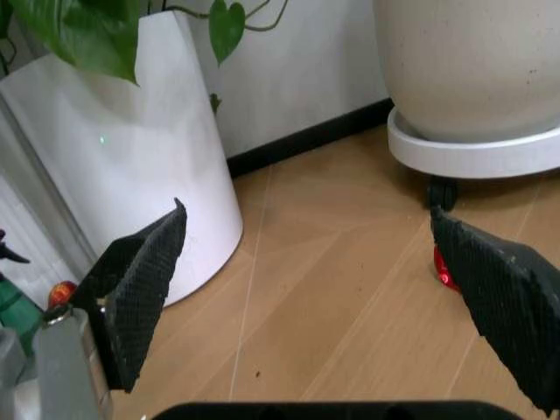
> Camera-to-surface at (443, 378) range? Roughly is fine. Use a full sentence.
From the viewpoint of this photo, the surface at (443, 378) is 34 cm away.
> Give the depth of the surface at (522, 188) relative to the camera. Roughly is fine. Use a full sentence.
In camera coordinates, the surface at (522, 188) has a depth of 52 cm.
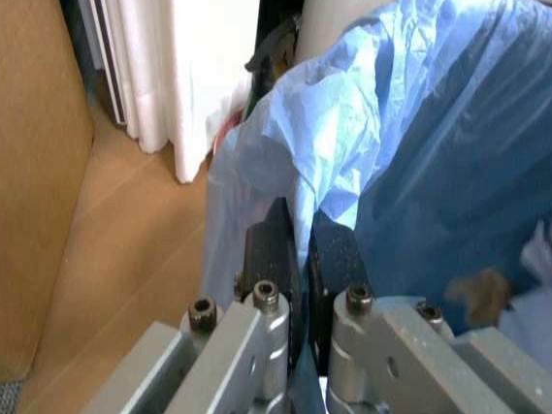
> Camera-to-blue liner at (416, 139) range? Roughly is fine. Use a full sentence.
From the viewpoint of this photo, the blue liner at (416, 139) is 18 cm away.
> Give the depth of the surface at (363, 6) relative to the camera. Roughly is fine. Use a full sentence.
In camera coordinates, the surface at (363, 6) has a depth of 47 cm.
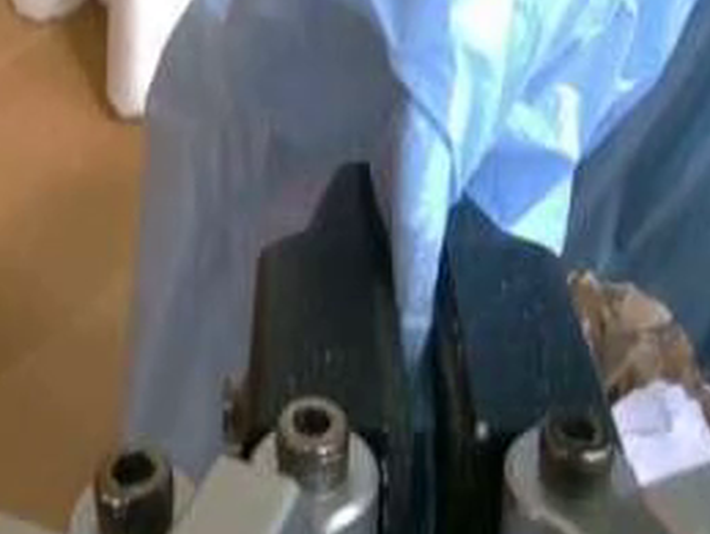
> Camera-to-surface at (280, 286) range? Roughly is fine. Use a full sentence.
From the viewpoint of this photo, the surface at (280, 286) is 10 cm away.
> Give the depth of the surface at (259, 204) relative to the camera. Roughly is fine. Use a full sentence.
In camera coordinates, the surface at (259, 204) has a depth of 14 cm.
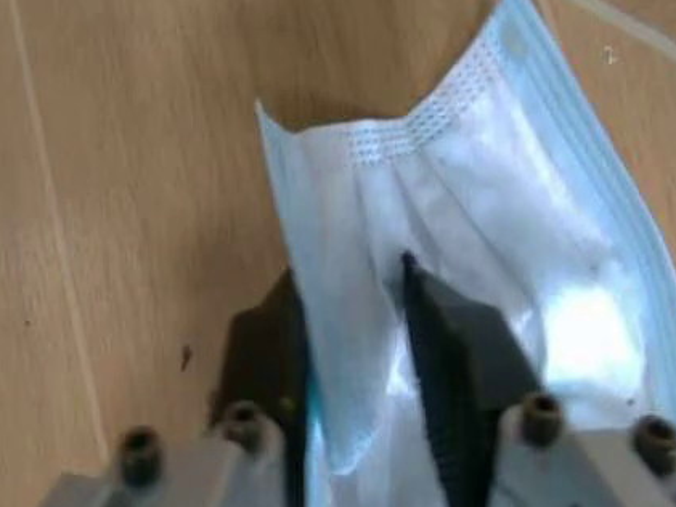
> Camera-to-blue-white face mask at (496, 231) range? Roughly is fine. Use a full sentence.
From the viewpoint of this photo, the blue-white face mask at (496, 231) is 13 cm away.
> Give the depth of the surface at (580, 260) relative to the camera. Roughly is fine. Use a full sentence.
In camera coordinates, the surface at (580, 260) has a depth of 13 cm.
